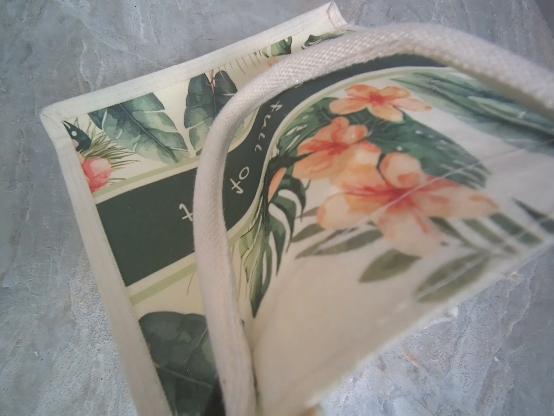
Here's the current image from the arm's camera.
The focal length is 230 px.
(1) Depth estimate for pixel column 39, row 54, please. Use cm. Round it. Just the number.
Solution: 27
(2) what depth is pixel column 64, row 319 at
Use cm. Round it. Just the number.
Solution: 22
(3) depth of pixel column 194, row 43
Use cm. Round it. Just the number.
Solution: 33
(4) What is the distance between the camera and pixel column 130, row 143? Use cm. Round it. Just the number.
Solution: 27
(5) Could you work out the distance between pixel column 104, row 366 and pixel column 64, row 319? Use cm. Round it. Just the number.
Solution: 6
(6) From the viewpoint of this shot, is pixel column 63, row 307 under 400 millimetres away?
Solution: Yep.
